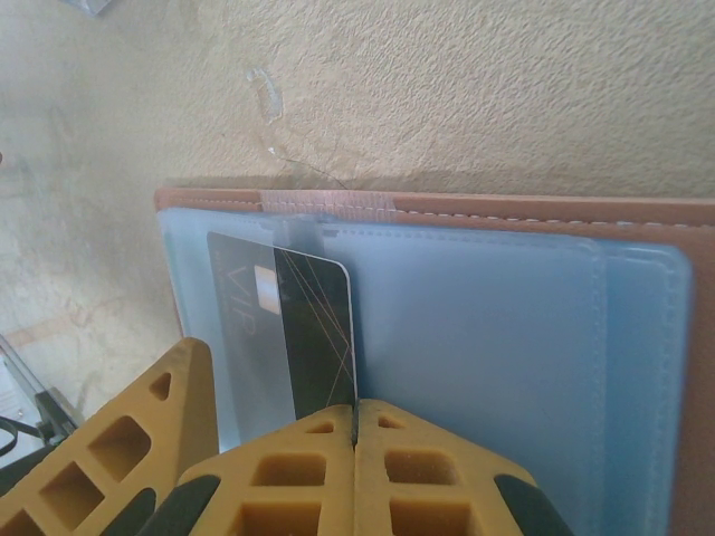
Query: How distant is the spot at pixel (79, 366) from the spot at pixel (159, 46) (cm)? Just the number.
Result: 26.7
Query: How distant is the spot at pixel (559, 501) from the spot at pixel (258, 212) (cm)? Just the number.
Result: 9.3
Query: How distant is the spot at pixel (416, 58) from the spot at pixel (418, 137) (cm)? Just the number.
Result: 1.4
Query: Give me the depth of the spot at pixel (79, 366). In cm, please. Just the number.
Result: 31.1
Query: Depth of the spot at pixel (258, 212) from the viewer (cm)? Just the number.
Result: 11.8
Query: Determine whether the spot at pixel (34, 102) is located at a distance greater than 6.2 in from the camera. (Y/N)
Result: Y.
